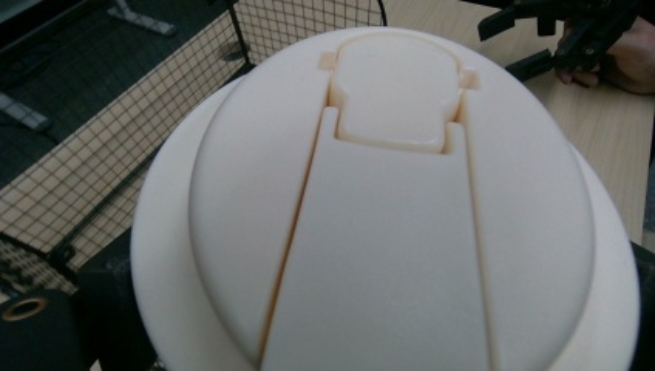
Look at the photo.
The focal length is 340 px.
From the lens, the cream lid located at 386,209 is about 60 millimeters away.
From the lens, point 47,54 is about 1687 millimeters away.
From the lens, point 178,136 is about 83 millimeters away.
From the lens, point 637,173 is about 327 millimeters away.
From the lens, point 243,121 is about 72 millimeters away.
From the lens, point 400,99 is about 75 millimeters away.
